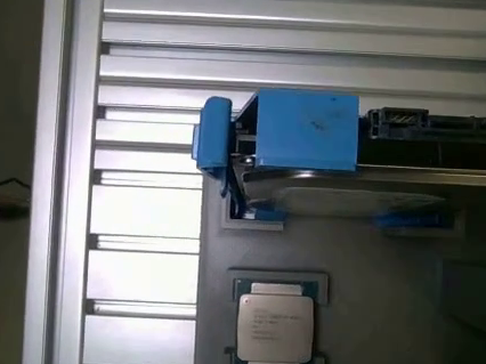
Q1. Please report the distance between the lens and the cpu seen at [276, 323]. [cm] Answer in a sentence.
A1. The camera sees the cpu seen at [276, 323] at a depth of 23.8cm.

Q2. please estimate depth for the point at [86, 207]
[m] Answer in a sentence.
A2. The point at [86, 207] sits 0.267m from the camera.

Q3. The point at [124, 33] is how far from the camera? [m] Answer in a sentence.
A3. From the lens, the point at [124, 33] is about 0.279m away.

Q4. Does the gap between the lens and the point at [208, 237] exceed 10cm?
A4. yes

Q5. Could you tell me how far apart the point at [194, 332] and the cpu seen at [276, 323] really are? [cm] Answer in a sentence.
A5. The segment joining the point at [194, 332] and the cpu seen at [276, 323] has a length of 5.2cm.

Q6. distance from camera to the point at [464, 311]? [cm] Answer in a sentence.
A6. From where the picture was taken, the point at [464, 311] is about 21.8cm away.

